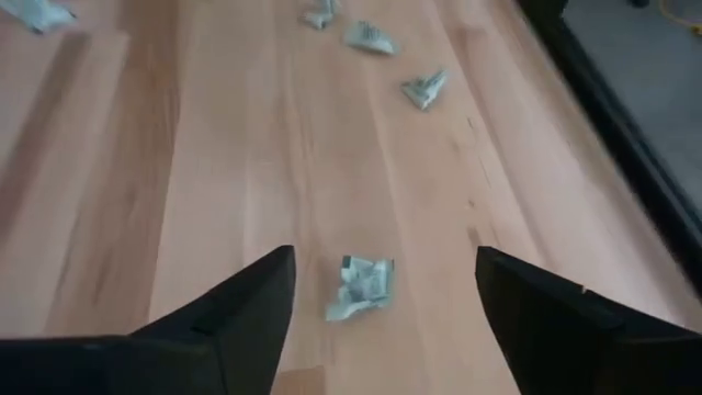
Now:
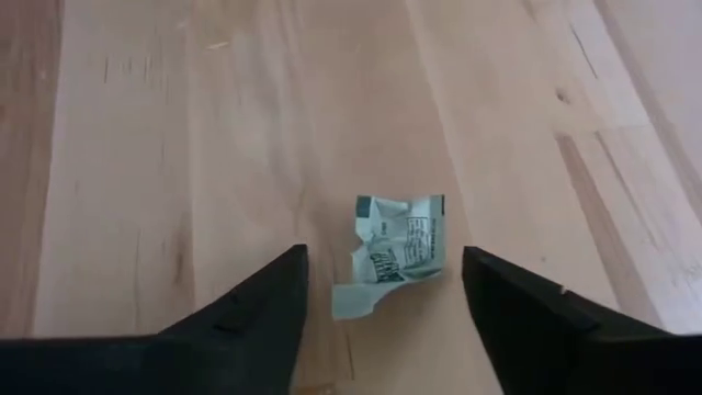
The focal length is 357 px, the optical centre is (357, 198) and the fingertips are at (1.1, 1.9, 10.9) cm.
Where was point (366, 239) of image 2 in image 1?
[347, 281]
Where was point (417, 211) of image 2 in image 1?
[378, 267]
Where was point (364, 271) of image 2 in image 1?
[345, 298]
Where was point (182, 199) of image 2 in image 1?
[239, 252]
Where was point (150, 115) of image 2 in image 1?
[224, 201]
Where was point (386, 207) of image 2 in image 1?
[360, 264]
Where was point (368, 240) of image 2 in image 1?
[348, 281]
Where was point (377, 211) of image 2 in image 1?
[354, 265]
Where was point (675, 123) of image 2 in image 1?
[541, 228]
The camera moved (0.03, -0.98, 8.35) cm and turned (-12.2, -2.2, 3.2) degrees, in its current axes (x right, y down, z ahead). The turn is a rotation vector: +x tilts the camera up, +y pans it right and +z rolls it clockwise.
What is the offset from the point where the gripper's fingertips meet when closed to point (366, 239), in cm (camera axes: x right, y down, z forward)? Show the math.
In image 1: (347, 281)
Lens distortion: small
Corrected for the turn = (347, 281) rotated by (12.2, 2.2, -3.2) degrees = (363, 204)
Disparity in y = 204 − 239 = -35 px
Pixels from centre = 204 − 198 = 6 px
Depth = (focal length × move down − pixels from centre × move ahead) / disparity = (357 × (-0.98) − 6 × 8.35) / (-35) = (-349.86 − 50.1) / (-35) = -399.96 / (-35) = 11.4 cm
Right of the camera = (x − centre x) × depth / focal length = (366 − 357) × 11.4 / 357 = 0.3 cm
Down from the camera = (y − centre y) × depth / focal length = (239 − 198) × 11.4 / 357 = 1.3 cm
Offset = (right, down, depth) − fingertips = (0.3, 1.3, 11.4) − (1.1, 1.9, 10.9) = (-0.8, -0.6, 0.5) cm
Between the fingers? maybe
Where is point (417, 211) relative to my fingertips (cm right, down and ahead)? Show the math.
In image 1: (378, 267)
Lens distortion: small
Corrected for the turn = (378, 267) rotated by (12.2, 2.2, -3.2) degrees = (393, 189)
Disparity in x = 393 − 417 = -24 px
Pixels from centre = 393 − 357 = 36 px
Depth = (focal length × move right − pixels from centre × move ahead) / disparity = (357 × 0.03 − 36 × 8.35) / (-24) = (10.71 − 300.6) / (-24) = -289.89 / (-24) = 12.1 cm
Right of the camera = (x − centre x) × depth / focal length = (417 − 357) × 12.1 / 357 = 2.0 cm
Down from the camera = (y − centre y) × depth / focal length = (211 − 198) × 12.1 / 357 = 0.4 cm
Offset = (right, down, depth) − fingertips = (2.0, 0.4, 12.1) − (1.1, 1.9, 10.9) = (0.9, -1.5, 1.2) cm
Between the fingers? no
